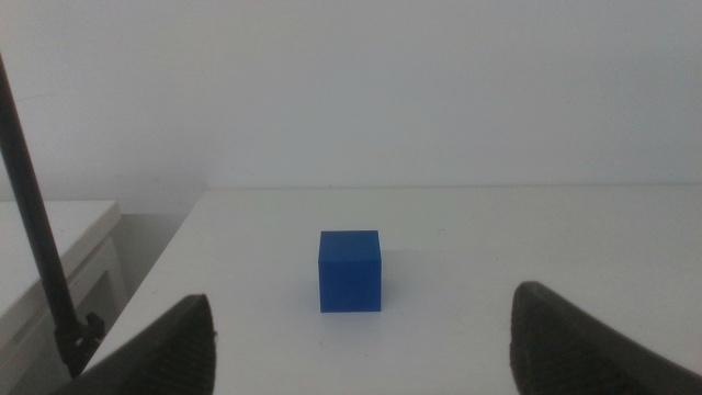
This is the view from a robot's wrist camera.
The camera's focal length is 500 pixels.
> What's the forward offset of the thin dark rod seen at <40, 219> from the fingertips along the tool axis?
About 29.3 cm along the axis.
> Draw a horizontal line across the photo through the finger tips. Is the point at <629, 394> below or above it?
The point at <629, 394> appears below the finger tips in the photo.
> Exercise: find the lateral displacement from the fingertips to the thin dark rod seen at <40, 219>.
For the thin dark rod seen at <40, 219>: 27.0 cm to the left.
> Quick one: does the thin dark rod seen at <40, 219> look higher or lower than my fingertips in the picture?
In the picture, the thin dark rod seen at <40, 219> appears higher than the fingertips.
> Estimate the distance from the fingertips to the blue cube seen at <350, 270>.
Looks like 28.4 cm.
